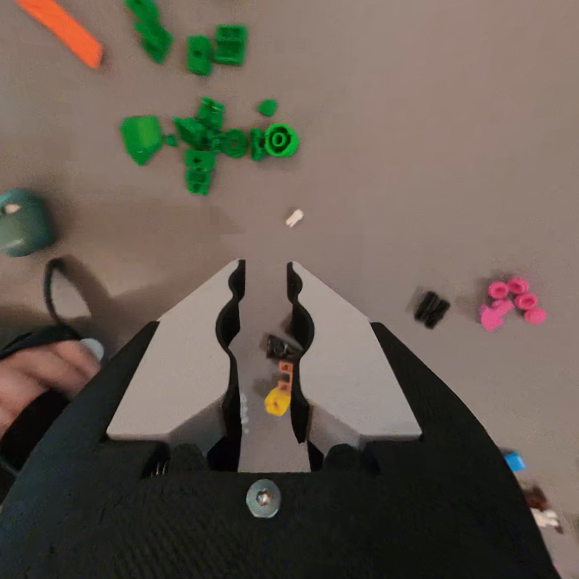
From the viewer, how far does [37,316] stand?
11.43 inches

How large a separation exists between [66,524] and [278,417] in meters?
0.186

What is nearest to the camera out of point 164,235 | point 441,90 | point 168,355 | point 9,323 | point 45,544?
point 45,544

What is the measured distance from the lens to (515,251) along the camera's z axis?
5.89 inches

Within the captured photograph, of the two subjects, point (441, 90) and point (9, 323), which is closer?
point (441, 90)

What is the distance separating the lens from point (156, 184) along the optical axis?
0.202 meters

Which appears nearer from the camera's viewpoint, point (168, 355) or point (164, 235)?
point (168, 355)

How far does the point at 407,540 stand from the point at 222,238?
178 mm

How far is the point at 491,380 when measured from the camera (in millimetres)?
168

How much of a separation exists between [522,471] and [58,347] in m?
0.311

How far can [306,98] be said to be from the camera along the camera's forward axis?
0.159 metres

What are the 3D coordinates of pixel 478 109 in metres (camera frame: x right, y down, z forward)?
(0.082, -0.079, 0.140)

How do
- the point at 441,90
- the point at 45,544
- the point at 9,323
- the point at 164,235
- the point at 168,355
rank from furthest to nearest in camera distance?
1. the point at 9,323
2. the point at 164,235
3. the point at 441,90
4. the point at 168,355
5. the point at 45,544

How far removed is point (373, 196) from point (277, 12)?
0.105 meters

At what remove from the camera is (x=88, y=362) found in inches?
8.67

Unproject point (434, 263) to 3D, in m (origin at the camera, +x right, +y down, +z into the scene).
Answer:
(0.074, -0.014, 0.162)

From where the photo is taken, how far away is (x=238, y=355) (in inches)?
8.62

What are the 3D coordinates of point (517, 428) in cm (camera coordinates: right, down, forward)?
(12.1, 7.4, 17.1)

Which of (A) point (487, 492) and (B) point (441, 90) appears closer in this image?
(A) point (487, 492)

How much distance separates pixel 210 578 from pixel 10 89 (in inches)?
13.44

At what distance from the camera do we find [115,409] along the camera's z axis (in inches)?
2.60

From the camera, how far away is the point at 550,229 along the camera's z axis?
0.470 feet

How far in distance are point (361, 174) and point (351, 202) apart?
15 millimetres
